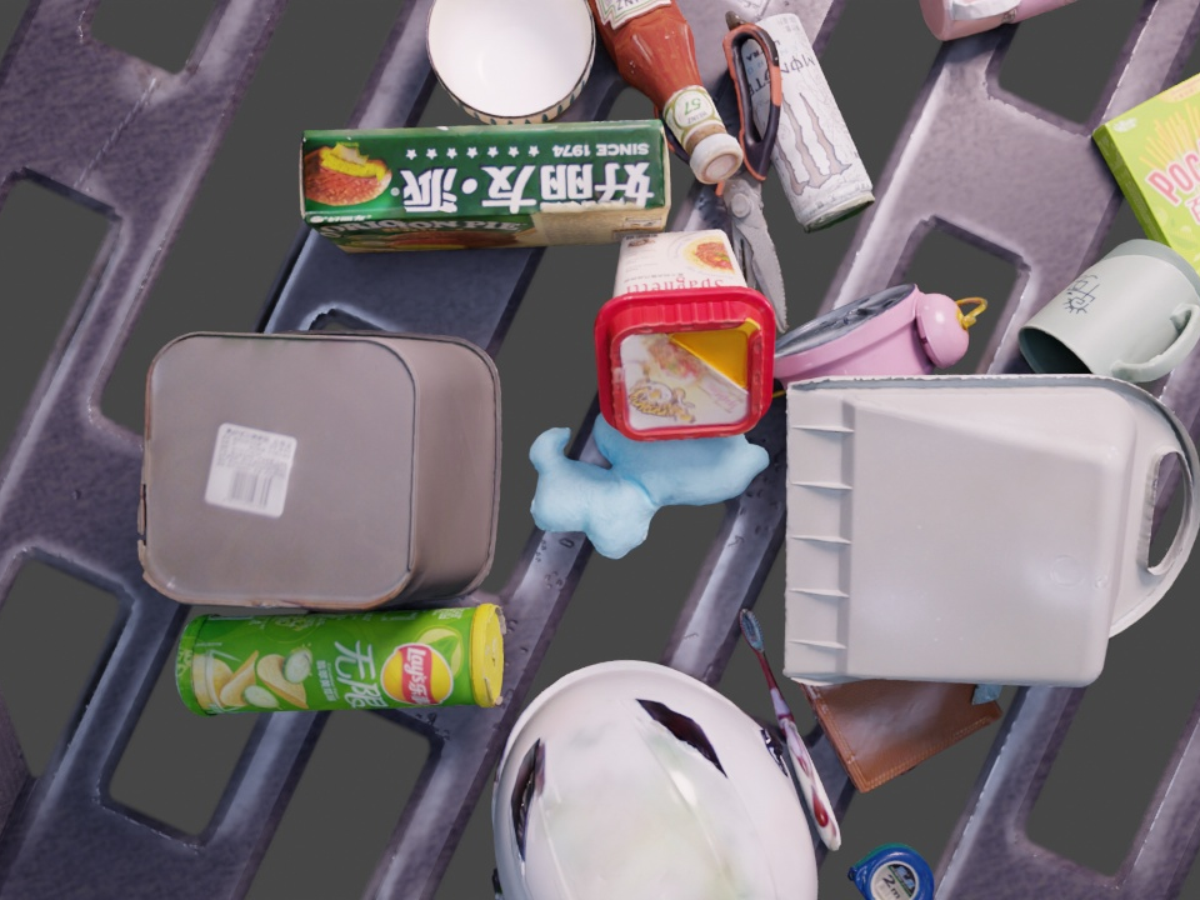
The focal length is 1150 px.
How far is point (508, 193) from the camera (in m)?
0.761
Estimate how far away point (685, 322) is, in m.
0.721
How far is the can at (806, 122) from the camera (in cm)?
82.3
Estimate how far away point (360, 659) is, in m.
0.763
